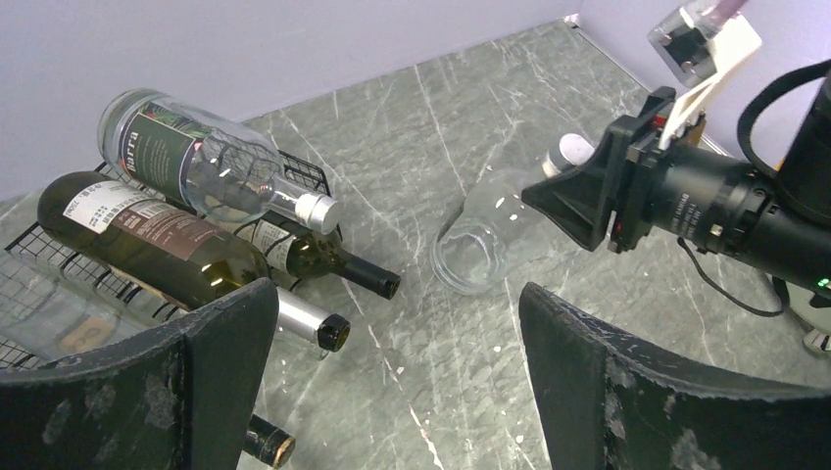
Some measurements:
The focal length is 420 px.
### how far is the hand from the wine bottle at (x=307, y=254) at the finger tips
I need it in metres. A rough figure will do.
Around 0.33 m.

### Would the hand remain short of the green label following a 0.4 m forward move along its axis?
Nope.

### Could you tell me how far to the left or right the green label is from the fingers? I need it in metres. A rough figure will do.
Left by 0.22 m.

